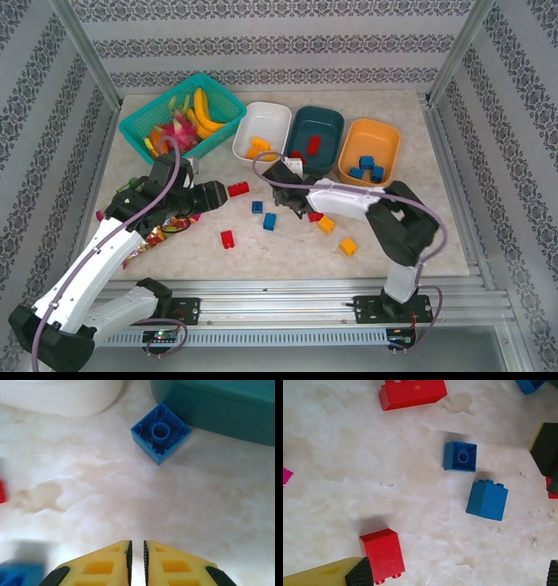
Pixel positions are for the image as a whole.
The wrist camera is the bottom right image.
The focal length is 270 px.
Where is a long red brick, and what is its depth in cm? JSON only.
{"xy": [412, 391], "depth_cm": 26.5}
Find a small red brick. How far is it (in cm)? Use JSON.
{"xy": [382, 554], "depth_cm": 24.5}
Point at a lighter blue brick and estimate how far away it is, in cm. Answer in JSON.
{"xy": [487, 499], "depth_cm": 30.2}
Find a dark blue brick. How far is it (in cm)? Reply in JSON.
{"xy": [460, 455], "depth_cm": 30.5}
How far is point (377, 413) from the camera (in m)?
0.28
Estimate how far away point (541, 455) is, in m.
0.28
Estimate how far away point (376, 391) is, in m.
0.28
